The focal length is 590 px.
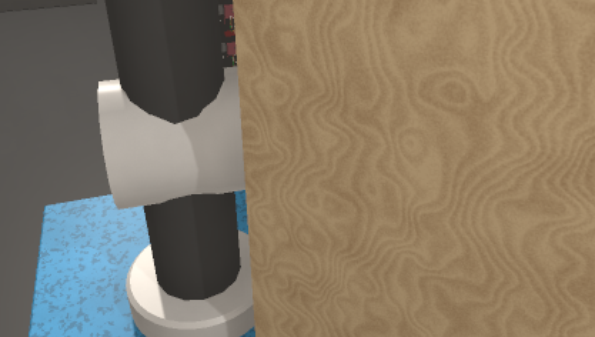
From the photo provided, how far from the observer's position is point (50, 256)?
61.0cm

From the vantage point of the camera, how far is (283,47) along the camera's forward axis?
0.309 metres

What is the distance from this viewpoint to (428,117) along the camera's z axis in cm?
27.8

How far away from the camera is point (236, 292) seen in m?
0.521

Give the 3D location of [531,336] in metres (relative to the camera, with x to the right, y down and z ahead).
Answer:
(0.122, 0.087, 0.309)

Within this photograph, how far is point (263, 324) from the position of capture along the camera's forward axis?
45.5 cm

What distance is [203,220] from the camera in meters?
0.468

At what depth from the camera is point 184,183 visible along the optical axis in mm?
431

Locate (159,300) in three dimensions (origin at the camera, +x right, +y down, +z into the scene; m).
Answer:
(-0.118, 0.112, 0.514)

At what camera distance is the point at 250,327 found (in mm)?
527

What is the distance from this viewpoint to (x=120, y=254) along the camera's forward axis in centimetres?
61.1

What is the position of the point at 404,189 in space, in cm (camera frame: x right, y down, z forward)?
(5.6, 1.1, 30.9)
